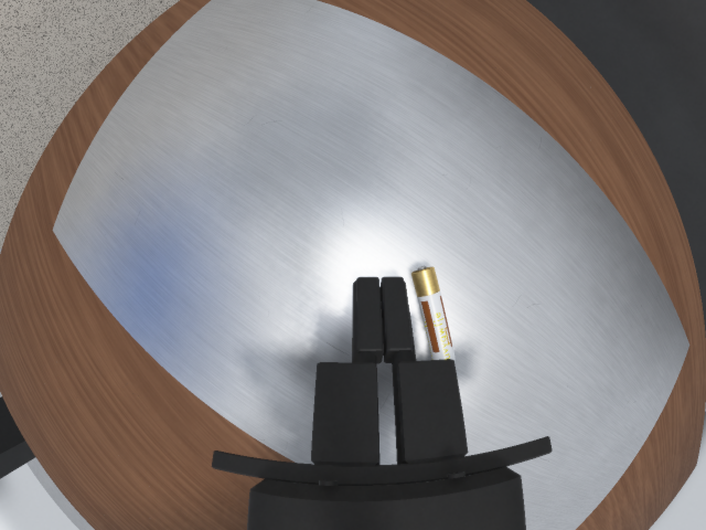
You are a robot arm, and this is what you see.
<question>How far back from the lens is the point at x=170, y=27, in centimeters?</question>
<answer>12.5 cm.</answer>
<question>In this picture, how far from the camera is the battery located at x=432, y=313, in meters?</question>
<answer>0.112 m.</answer>
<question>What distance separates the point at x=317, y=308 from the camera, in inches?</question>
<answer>4.8 in.</answer>
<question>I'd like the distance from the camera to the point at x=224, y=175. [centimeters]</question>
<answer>12.2 cm.</answer>
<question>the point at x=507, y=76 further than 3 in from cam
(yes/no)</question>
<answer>Yes.</answer>
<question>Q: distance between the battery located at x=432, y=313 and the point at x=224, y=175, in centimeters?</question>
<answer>11.6 cm.</answer>
